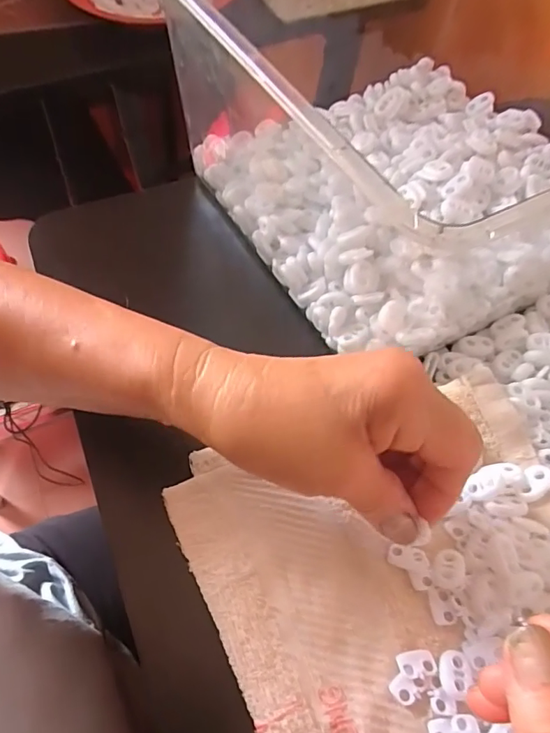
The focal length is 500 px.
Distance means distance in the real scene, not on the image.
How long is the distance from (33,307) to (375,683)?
0.815 feet

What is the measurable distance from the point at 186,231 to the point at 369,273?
0.160m

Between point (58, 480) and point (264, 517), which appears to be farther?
point (58, 480)

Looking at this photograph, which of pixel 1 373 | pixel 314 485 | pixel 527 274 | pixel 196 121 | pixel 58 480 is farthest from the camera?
pixel 58 480

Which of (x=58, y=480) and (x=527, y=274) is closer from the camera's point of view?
(x=527, y=274)

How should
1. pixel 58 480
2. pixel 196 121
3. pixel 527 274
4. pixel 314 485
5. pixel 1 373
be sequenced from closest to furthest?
pixel 314 485 < pixel 1 373 < pixel 527 274 < pixel 196 121 < pixel 58 480

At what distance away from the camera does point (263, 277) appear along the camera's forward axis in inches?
15.53

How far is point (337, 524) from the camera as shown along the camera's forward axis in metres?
0.274

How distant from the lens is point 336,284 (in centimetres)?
35.4

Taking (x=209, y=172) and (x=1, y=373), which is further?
(x=209, y=172)

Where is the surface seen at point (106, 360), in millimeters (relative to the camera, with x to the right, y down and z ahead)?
(-76, -2, 216)

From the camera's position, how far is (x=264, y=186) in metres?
0.406

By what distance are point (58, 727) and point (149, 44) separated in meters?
0.589

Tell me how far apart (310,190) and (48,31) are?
0.363 metres

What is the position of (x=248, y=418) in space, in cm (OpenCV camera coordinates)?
(-1.2, 2.2, 19.9)

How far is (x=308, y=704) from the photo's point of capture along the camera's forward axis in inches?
8.56

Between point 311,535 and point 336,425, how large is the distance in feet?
0.342

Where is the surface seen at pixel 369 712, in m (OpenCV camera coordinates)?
(0.045, 0.166, 0.222)

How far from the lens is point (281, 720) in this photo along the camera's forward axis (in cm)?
20.9

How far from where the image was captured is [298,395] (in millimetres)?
198

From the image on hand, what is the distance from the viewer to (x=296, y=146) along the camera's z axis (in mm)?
439

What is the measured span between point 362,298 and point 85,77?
382mm

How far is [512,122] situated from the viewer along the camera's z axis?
0.460 m
